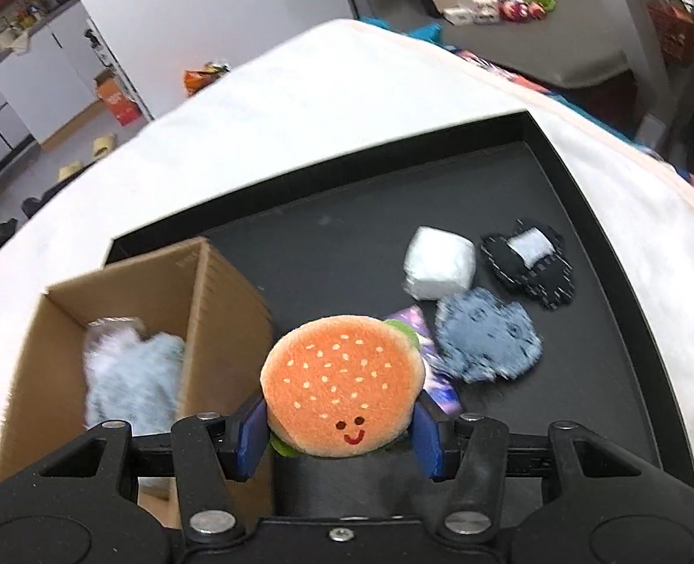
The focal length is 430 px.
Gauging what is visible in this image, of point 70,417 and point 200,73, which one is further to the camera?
point 200,73

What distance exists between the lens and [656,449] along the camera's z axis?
183mm

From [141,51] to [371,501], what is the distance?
152.6cm

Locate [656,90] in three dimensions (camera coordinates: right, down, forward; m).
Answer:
(0.422, -0.264, 0.436)

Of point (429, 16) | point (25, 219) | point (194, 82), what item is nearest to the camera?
point (429, 16)

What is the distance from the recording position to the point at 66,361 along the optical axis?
255 mm

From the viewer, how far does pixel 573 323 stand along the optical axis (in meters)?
0.24

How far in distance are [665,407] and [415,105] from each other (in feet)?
1.16

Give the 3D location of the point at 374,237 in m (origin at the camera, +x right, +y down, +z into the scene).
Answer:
(0.020, -0.033, 0.320)

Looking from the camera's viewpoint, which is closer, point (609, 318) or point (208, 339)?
point (208, 339)

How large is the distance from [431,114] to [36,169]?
101.29 inches

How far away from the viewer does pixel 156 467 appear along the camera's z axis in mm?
84

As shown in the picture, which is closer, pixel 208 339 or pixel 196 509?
pixel 196 509

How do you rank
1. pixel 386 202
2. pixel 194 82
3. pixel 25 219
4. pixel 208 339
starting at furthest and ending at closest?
pixel 25 219 → pixel 194 82 → pixel 386 202 → pixel 208 339

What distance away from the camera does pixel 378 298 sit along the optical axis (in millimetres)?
289

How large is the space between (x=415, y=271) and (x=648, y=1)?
0.46 metres

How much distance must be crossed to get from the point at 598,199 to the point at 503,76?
201 mm

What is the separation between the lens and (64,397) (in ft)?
0.80

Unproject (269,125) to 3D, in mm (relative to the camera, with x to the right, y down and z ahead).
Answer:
(-90, -184, 480)

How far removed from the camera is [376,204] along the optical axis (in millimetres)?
336

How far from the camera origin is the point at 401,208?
1.073 feet

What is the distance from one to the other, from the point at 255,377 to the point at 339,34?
0.56 metres

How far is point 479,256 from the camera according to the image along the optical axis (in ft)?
0.93
